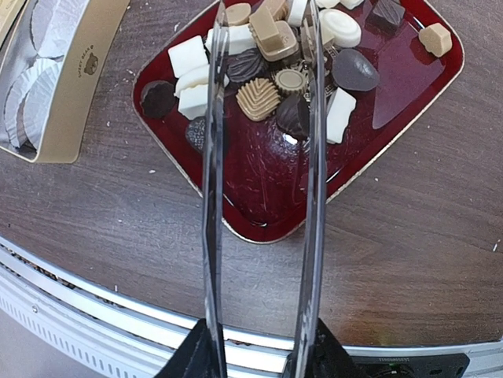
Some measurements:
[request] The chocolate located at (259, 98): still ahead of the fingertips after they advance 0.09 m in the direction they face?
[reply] Yes
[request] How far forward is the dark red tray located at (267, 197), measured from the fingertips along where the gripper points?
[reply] Approximately 11.3 cm.
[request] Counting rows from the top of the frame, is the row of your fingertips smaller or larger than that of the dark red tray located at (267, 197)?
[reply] Larger.
